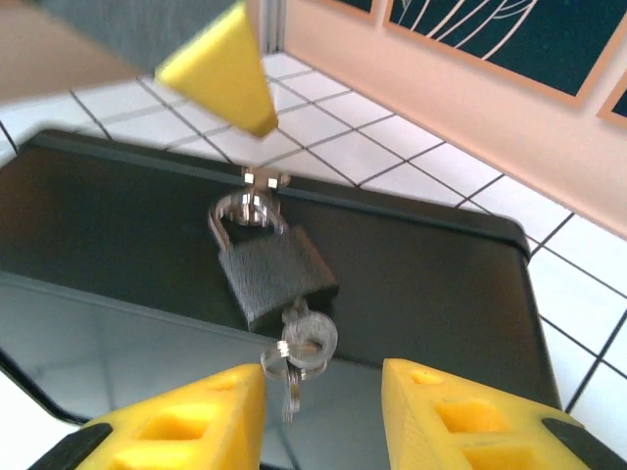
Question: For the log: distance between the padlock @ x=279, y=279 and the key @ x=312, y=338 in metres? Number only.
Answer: 0.021

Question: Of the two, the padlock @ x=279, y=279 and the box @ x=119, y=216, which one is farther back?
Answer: box

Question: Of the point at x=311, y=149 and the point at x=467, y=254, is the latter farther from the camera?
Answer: no

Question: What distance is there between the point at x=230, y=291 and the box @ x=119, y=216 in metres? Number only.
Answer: 0.059

